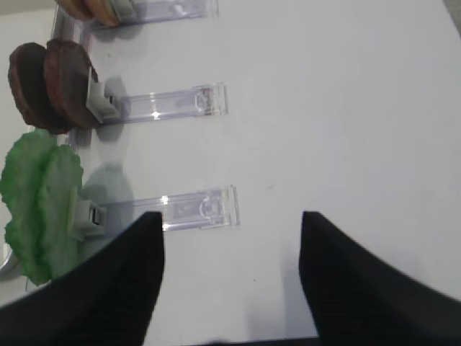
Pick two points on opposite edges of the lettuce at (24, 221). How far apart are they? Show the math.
Physical size ≈ 9.7 cm
Edge pixels: (22, 271), (30, 133)
Size in the image = √((30 - 22)² + (271 - 133)²) = 138 px
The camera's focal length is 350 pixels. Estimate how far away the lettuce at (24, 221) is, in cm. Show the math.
Distance from the camera = focal length × physical size / size in the image = 350 × 9.7 / 138 = 24.6 cm
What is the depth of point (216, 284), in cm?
30.8
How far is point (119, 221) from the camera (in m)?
0.34
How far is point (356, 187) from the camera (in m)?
0.33
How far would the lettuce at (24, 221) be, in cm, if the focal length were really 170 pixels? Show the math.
Distance from the camera = focal length × physical size / size in the image = 170 × 9.7 / 138 = 11.9 cm
